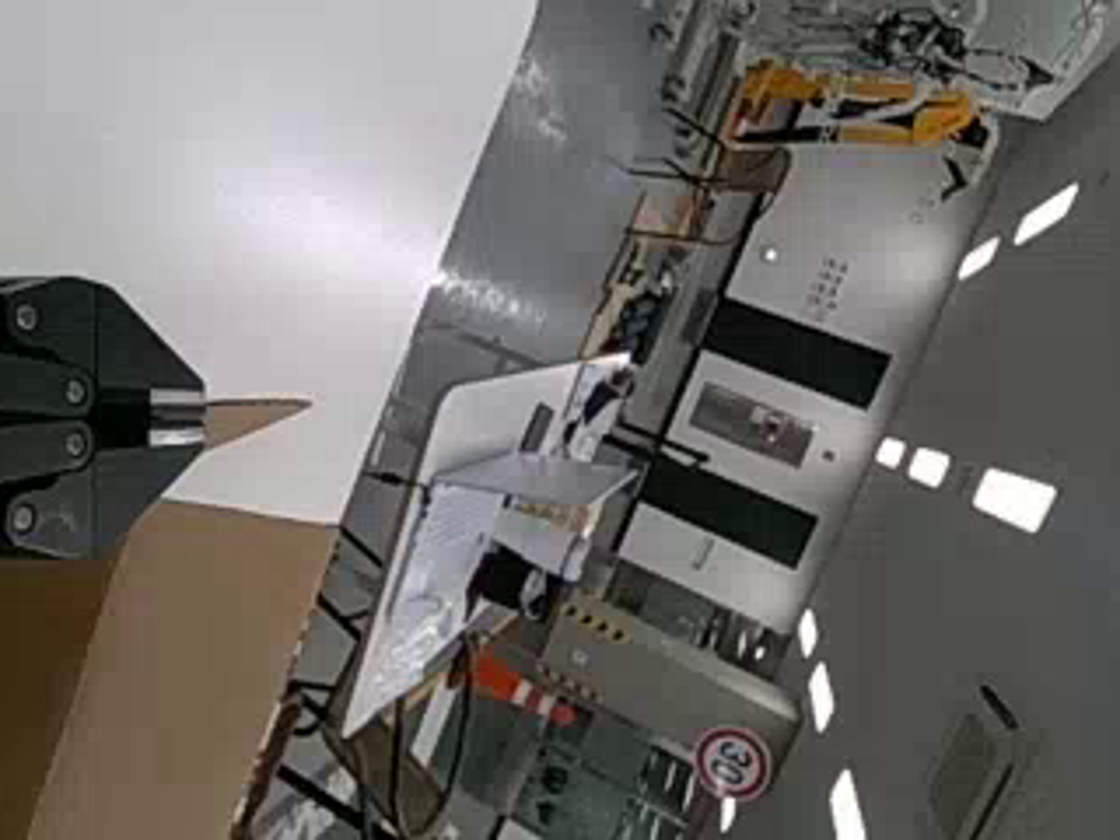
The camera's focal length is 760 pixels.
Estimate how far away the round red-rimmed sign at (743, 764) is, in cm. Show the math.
Real size: about 43.0 cm
Edge pixels: (698, 764), (771, 764)
Size in the image = 771 - 698 = 73 px
Depth = focal length * real size / size in the image = 760 * 43.0 / 73 = 447.7 cm
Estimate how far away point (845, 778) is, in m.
5.433
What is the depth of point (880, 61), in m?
3.415
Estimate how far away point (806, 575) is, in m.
9.790
